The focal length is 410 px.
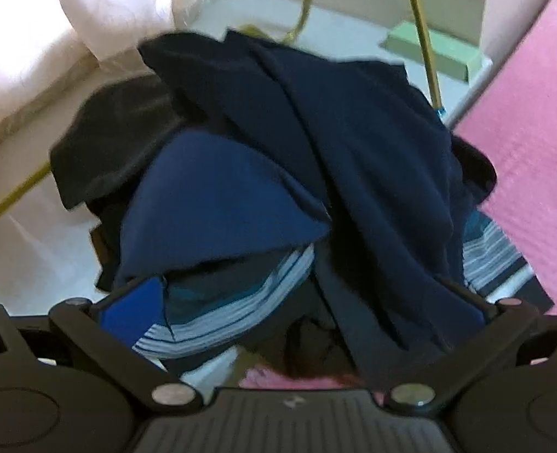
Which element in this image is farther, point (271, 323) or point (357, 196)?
point (271, 323)

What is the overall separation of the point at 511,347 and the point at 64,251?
0.660 m

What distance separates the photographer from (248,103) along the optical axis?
0.344m

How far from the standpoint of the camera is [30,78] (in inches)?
26.94

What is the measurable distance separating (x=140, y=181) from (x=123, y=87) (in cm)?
15.2

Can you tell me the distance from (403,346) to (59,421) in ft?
1.287

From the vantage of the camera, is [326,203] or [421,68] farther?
[421,68]

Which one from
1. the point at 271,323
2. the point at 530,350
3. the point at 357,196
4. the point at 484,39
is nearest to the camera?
the point at 530,350

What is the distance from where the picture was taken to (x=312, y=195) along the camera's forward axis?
352 mm

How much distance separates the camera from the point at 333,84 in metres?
0.354

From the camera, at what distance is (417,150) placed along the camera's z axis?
0.366 meters

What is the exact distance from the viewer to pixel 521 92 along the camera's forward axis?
63.4 cm

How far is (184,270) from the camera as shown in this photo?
1.353 feet

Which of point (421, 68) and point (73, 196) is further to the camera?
point (421, 68)

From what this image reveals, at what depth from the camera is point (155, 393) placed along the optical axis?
0.216ft

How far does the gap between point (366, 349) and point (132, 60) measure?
0.689 m

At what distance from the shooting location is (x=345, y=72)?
1.184 feet

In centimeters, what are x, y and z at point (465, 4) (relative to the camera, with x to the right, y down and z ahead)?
(33.0, -38.7, 59.6)

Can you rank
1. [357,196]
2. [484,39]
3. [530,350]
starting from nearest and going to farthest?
[530,350]
[357,196]
[484,39]

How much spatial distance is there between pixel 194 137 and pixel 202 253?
11.3 centimetres

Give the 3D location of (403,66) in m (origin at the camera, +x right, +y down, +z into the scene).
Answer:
(0.124, -0.157, 0.374)

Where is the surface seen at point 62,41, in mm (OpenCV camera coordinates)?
(-435, -352, 676)

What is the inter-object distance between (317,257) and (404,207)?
99 mm
